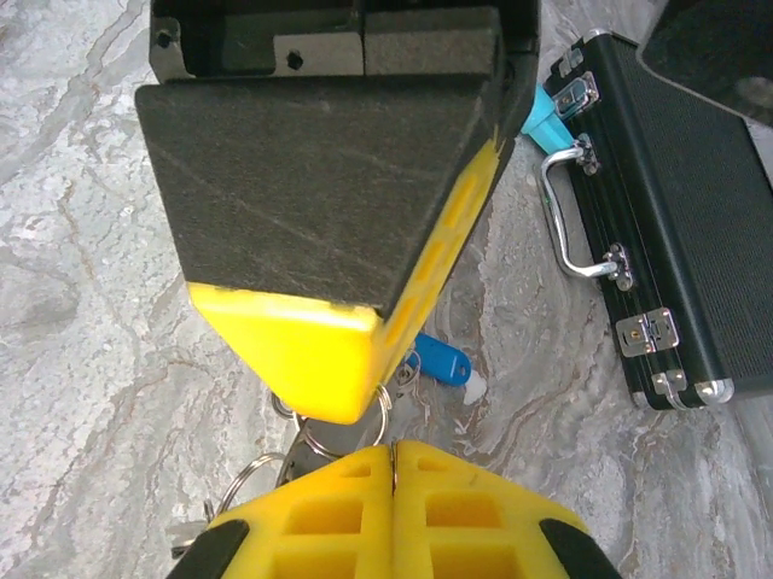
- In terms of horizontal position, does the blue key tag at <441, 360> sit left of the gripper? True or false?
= false
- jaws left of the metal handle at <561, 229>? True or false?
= true
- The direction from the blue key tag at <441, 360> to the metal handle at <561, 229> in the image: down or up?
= up
